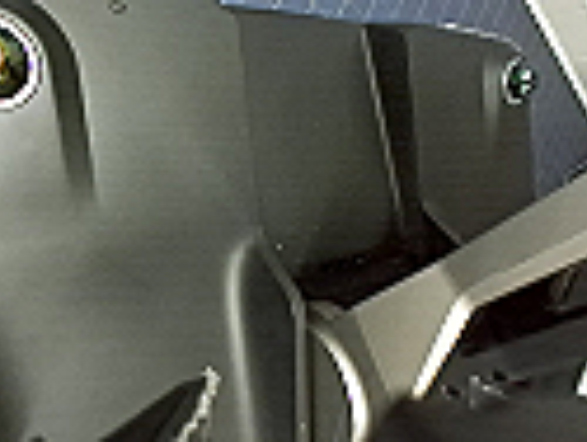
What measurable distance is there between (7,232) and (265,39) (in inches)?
10.80

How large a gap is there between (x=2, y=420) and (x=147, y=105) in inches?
8.68

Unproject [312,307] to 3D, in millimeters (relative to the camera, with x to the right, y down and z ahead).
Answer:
(14, 67, 327)

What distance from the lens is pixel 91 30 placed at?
0.884 ft

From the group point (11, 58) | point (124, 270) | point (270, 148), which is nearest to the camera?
point (11, 58)

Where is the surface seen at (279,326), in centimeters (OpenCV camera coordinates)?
(-1.1, 7.9, 31.1)

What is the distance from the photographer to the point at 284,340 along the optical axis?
0.311m

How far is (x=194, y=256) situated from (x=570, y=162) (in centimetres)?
127.4

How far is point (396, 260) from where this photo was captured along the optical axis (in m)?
0.453

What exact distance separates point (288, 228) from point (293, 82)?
140 millimetres

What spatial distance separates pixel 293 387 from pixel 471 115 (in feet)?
1.161

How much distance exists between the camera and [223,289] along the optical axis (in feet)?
1.040

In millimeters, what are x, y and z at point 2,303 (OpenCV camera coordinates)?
(-174, 49, 237)

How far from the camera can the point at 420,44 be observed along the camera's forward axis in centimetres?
44.1

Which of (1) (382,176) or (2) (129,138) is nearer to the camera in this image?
(2) (129,138)

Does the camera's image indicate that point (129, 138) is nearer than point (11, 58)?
No

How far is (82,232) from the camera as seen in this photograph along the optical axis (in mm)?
263

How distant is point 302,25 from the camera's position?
418mm

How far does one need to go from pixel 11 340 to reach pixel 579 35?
143.0 centimetres

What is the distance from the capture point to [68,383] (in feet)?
0.843

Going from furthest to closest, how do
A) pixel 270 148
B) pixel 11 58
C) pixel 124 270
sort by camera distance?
pixel 270 148 → pixel 124 270 → pixel 11 58

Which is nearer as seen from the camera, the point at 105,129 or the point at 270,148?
the point at 105,129

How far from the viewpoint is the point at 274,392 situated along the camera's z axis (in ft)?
1.053
